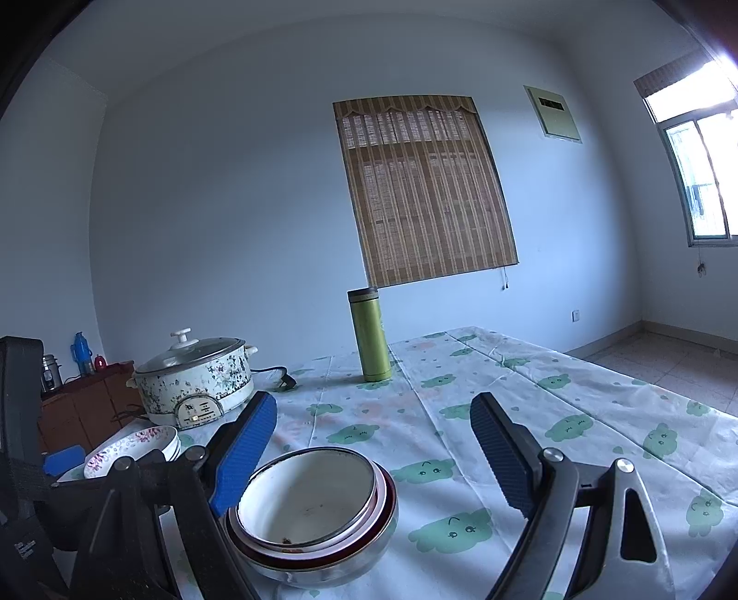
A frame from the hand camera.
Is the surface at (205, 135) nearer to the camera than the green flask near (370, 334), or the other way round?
Of the green flask near (370, 334) and the surface at (205, 135), the one in front from the camera's view is the green flask near (370, 334).
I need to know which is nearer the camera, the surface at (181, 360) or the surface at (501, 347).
Between the surface at (181, 360) and the surface at (501, 347), the lens is nearest to the surface at (181, 360).
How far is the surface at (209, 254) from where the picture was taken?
The surface at (209, 254) has a depth from the camera of 179.8cm.
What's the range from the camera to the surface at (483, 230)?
The camera is separated from the surface at (483, 230) by 194.1cm.
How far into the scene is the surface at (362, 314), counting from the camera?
The surface at (362, 314) has a depth from the camera of 55.4cm.
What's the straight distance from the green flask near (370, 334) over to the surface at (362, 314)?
The distance from the green flask near (370, 334) to the surface at (362, 314) is 4.2cm.
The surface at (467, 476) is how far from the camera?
From where the picture was taken, the surface at (467, 476) is about 23.7cm away.
